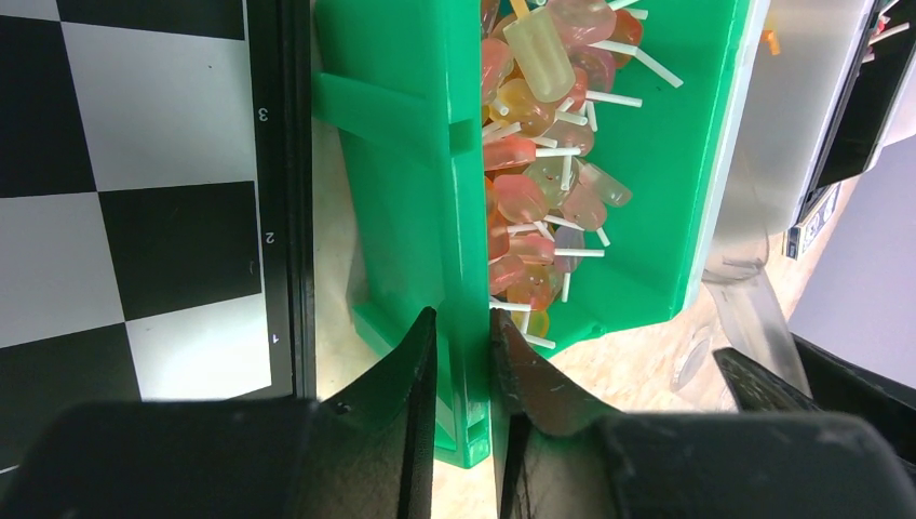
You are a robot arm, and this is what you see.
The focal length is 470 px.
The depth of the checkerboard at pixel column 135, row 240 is 116 mm.
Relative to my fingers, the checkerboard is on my left.
